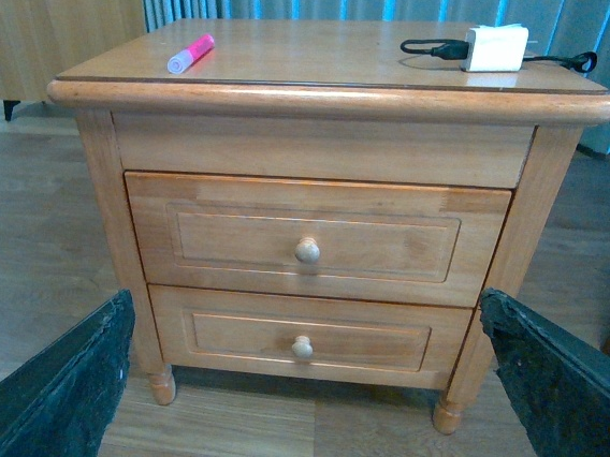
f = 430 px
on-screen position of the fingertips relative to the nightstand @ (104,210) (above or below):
below
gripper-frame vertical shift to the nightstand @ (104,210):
down 16.0 cm
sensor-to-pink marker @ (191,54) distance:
40.1 cm
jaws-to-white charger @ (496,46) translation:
right 18.7 cm, up 0.5 cm and forward 30.6 cm
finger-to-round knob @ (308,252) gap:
32.6 cm
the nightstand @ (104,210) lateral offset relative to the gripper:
left 17.9 cm
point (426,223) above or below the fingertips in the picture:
above
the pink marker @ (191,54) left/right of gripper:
left
